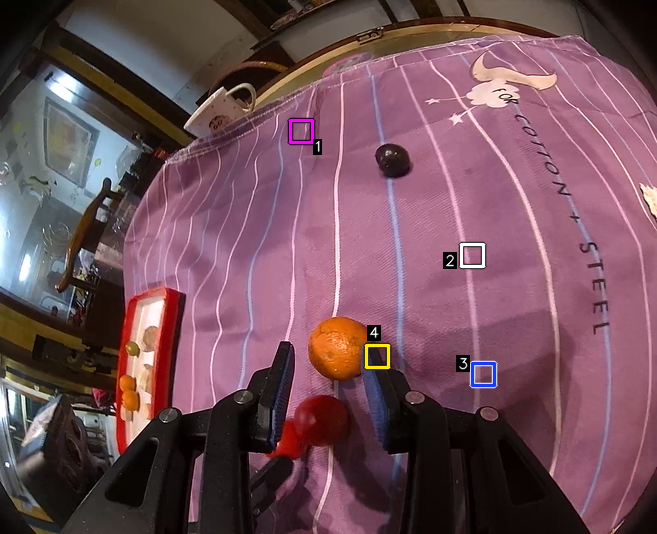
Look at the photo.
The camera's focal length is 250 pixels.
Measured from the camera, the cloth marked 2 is 0.13m away.
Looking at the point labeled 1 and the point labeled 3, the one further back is the point labeled 1.
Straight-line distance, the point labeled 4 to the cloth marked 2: 0.08m.
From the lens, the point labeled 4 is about 0.11m away.
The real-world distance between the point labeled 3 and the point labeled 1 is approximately 0.29m.
